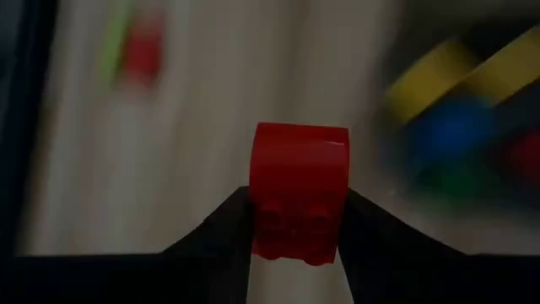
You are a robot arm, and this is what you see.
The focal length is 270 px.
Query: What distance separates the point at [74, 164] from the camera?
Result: 267 mm.
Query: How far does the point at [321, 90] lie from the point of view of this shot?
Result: 235 mm.
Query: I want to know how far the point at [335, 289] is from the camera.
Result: 217 mm.
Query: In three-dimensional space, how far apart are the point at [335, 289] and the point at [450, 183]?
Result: 118 mm.
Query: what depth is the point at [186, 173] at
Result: 247 mm.
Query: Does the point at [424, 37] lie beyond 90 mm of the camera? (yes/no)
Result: Yes.
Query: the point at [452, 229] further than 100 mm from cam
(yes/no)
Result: Yes.
